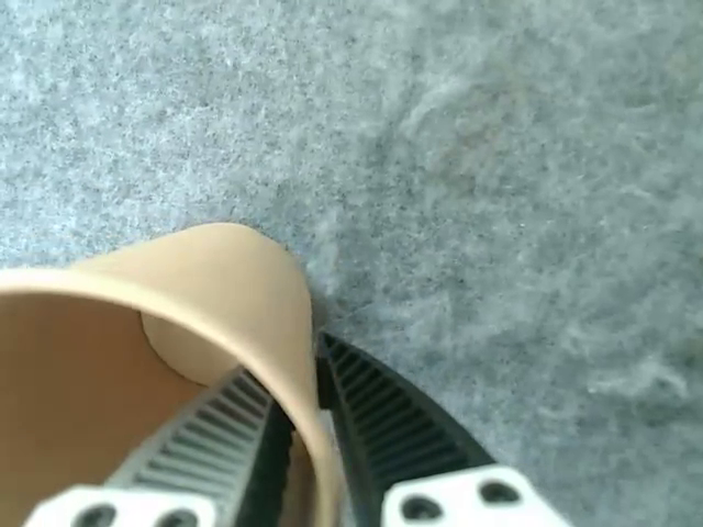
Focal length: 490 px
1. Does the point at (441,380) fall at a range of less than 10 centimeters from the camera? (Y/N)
N
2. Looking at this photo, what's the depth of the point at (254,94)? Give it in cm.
Close to 15.7 centimeters.
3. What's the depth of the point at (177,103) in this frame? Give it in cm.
Its depth is about 16.2 centimeters.
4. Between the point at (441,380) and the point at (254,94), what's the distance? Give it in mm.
Close to 105 millimeters.
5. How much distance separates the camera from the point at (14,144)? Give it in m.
About 0.173 meters from the camera.
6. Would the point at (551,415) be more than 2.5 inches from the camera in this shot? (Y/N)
Y
